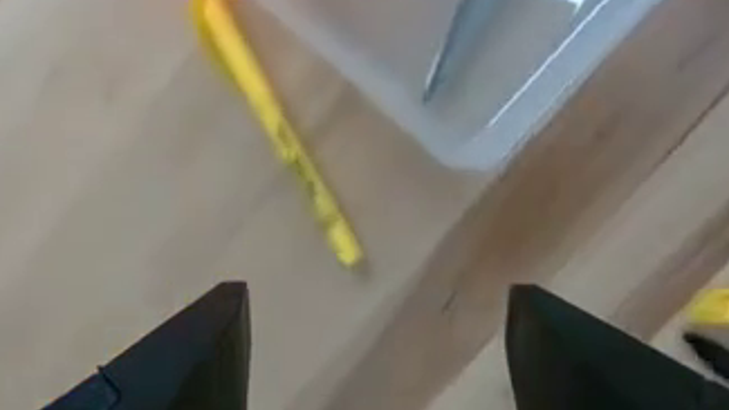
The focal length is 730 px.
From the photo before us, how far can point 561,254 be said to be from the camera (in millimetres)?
298

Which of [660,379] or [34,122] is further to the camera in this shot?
[34,122]

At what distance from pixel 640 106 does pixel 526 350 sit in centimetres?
22.2

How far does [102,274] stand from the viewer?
1.046 feet

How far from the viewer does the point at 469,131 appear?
299mm

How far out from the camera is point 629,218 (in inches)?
11.60

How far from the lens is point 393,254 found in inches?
12.00

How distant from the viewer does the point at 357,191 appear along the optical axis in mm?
306

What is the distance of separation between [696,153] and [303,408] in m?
0.19

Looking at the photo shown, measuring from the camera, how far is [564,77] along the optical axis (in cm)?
29.4

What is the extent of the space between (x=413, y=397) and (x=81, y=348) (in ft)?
0.49

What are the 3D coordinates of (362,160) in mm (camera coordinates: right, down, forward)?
(-1, -19, 305)

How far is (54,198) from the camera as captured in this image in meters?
0.32

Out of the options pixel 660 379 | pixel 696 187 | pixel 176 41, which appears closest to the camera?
pixel 660 379

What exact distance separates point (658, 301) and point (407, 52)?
0.464ft

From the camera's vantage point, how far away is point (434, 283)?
30.3cm

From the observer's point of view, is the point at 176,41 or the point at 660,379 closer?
the point at 660,379

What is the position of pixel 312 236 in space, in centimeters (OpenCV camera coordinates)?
(-2.2, 1.3, 30.9)

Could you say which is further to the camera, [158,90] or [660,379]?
[158,90]

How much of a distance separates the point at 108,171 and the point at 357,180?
11.2 cm

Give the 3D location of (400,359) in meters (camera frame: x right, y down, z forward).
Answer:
(0.014, 0.064, 0.305)

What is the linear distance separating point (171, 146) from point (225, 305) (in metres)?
0.23

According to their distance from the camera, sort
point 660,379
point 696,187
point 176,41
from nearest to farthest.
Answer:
point 660,379, point 696,187, point 176,41
